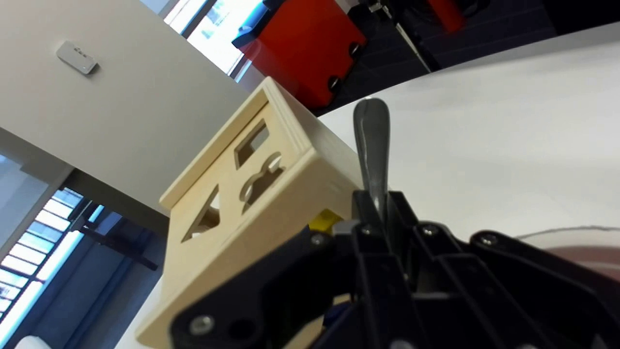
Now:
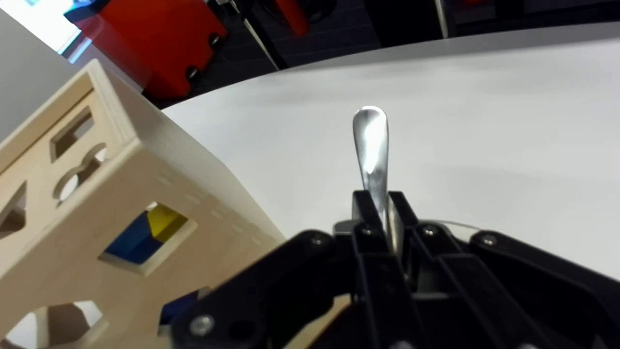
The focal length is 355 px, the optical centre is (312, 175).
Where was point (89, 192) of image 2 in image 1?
[273, 196]
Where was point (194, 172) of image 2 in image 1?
[358, 179]
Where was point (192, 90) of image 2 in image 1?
[334, 99]
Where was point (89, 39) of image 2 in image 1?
[250, 61]
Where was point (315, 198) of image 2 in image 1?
[479, 209]
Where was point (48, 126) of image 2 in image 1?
[233, 137]
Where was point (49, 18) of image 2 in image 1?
[221, 46]
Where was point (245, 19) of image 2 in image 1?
[397, 23]
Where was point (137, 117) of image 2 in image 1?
[307, 127]
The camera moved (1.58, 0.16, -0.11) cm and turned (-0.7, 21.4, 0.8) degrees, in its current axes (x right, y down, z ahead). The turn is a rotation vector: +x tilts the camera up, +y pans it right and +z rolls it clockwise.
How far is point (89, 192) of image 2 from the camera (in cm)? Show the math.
Match in image 1: (273, 196)
Lens distortion: small
With the camera's turn undone = (273, 196) rotated by (0.7, -21.4, -0.8) degrees = (126, 196)
Parallax in x = 126 − 89 = 37 px
Pixels from centre = 126 − 312 = -186 px
Depth = (focal length × move right − pixels from centre × move ahead) ÷ parallax = (355 × 1.58 − (-186) × (-0.11)) ÷ 37 = (560.9 − 20.46) ÷ 37 = 540.44 ÷ 37 = 14.6 cm
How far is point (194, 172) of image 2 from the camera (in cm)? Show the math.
Match in image 1: (358, 179)
Lens distortion: small
With the camera's turn undone = (358, 179) rotated by (0.7, -21.4, -0.8) degrees = (223, 175)
Parallax in x = 223 − 194 = 29 px
Pixels from centre = 223 − 312 = -89 px
Depth = (focal length × move right − pixels from centre × move ahead) ÷ parallax = (355 × 1.58 − (-89) × (-0.11)) ÷ 29 = (560.9 − 9.79) ÷ 29 = 551.11 ÷ 29 = 19.0 cm
